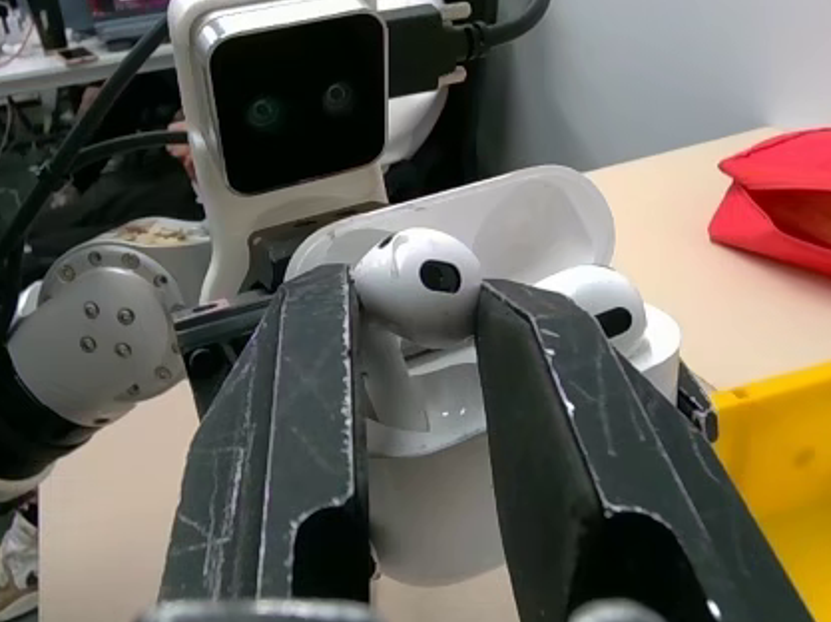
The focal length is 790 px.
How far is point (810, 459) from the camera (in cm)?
37.1
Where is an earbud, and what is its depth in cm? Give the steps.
Position in the image: (596, 290)
Endpoints: (567, 271), (644, 331)
Size in the image = sqrt((644 - 567)^2 + (331 - 271)^2) = 98 px
Physical size ≈ 1.7 cm
Depth = focal length * physical size / size in the image = 790 * 1.7 / 98 = 13.7 cm
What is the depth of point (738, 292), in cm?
58.1
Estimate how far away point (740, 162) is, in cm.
66.2
